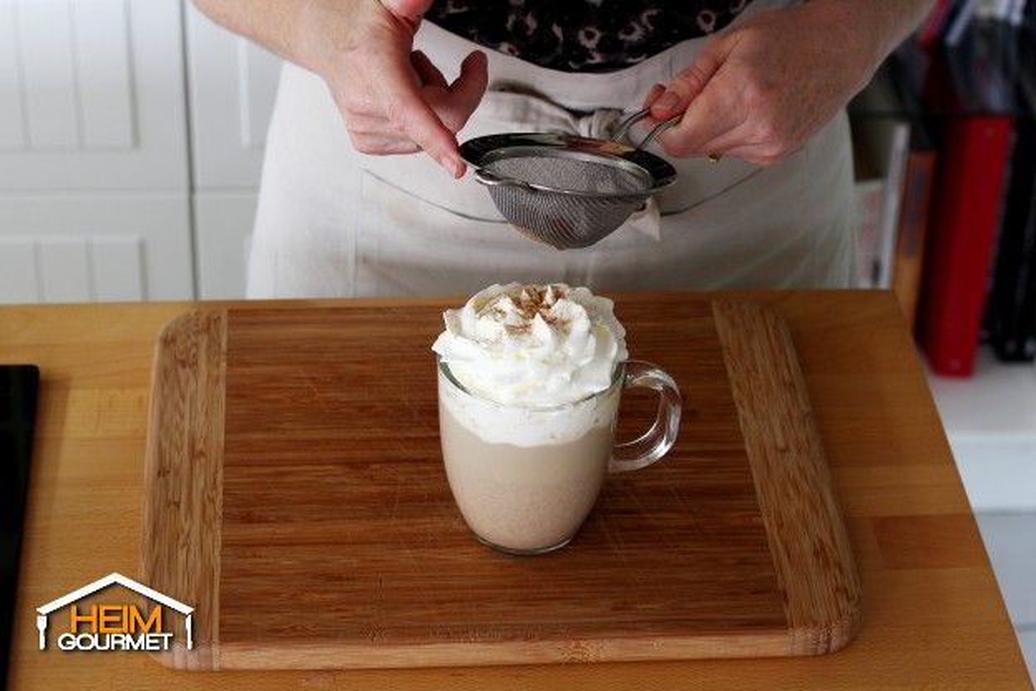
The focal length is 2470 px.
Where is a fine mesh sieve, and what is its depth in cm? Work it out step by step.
Position in the image: (568, 181)
Edges: (475, 178), (671, 181)
Span in pixels = sqrt((671 - 475)^2 + (181 - 178)^2) = 196 px
Real span ≈ 10.2 cm
Depth = focal length * real span / span in pixels = 2470 * 10.2 / 196 = 128.5 cm
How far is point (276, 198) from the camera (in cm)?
151.3
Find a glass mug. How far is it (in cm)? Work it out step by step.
Position in the image: (543, 457)
Edges: (450, 489), (679, 411)
Span in pixels = sqrt((679 - 450)^2 + (489 - 411)^2) = 242 px
Real span ≈ 11.5 cm
Depth = focal length * real span / span in pixels = 2470 * 11.5 / 242 = 117.4 cm
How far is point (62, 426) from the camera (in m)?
1.280
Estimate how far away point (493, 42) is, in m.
1.407
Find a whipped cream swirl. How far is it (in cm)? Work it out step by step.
Position in the image: (533, 344)
Edges: (432, 346), (625, 344)
Span in pixels = sqrt((625 - 432)^2 + (346 - 344)^2) = 193 px
Real span ≈ 8.9 cm
Depth = focal length * real span / span in pixels = 2470 * 8.9 / 193 = 113.9 cm
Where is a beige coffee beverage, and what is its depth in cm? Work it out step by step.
Position in the image: (537, 411)
Edges: (523, 553), (547, 288)
Span in pixels = sqrt((547 - 523)^2 + (553 - 288)^2) = 266 px
Real span ≈ 12.5 cm
Depth = focal length * real span / span in pixels = 2470 * 12.5 / 266 = 116.1 cm
